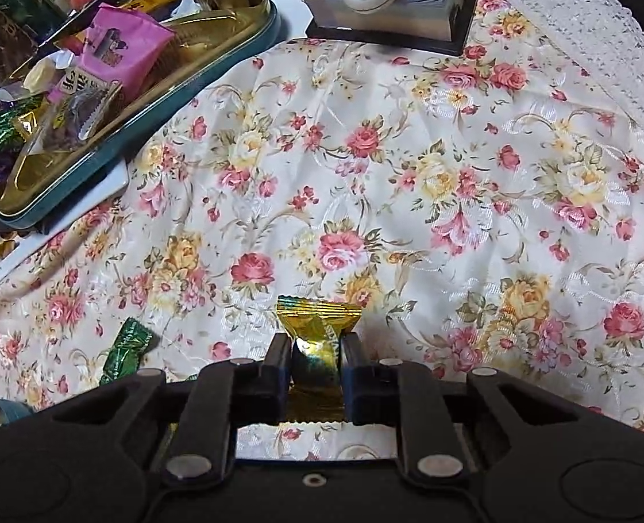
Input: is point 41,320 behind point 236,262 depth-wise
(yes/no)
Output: yes
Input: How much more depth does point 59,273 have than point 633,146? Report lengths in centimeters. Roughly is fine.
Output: Roughly 12 cm farther from the camera.
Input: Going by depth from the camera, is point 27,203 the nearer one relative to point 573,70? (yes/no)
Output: no
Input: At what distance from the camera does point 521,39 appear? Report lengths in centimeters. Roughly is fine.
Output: That's 25 cm.
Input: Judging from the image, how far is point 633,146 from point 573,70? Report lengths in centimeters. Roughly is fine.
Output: I get 7 cm.
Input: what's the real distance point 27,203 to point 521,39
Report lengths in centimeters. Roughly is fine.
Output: Looks like 40 cm.
